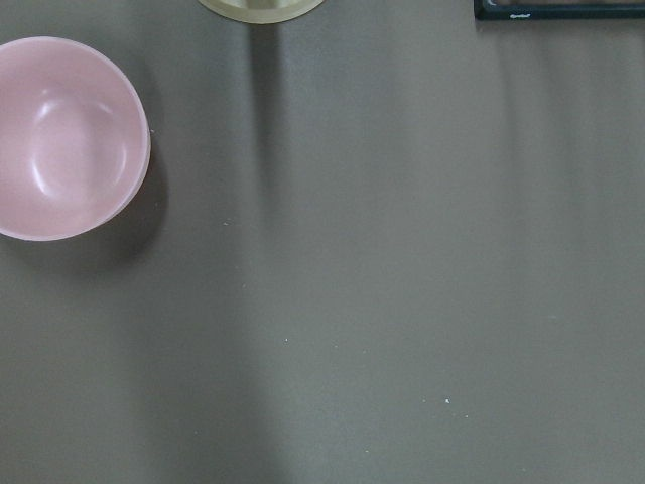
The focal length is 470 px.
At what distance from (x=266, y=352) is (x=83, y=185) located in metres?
0.192

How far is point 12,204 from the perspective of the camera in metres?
0.336

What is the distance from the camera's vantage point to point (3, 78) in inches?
12.78

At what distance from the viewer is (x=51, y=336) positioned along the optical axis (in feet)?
1.170

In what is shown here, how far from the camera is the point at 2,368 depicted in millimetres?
354

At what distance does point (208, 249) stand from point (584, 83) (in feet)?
1.093

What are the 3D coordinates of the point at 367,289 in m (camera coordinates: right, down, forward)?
(0.034, 0.039, 0.369)

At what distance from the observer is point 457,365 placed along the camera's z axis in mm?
371

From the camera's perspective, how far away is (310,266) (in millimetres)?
367

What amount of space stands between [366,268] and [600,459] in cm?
24.5

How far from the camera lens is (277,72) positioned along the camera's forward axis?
14.55 inches

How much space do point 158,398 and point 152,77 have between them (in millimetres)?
251

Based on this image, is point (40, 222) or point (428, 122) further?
point (428, 122)

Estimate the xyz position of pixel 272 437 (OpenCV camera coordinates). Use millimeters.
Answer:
(-40, 153, 363)

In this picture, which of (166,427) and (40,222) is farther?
(166,427)

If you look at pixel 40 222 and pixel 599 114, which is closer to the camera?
pixel 40 222

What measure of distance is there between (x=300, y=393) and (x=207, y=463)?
89 mm

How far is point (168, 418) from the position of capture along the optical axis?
1.179ft

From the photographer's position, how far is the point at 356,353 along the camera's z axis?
0.368m

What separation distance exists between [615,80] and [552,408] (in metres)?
0.273

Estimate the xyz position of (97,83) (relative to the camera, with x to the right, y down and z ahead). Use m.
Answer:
(-0.165, -0.114, 0.338)
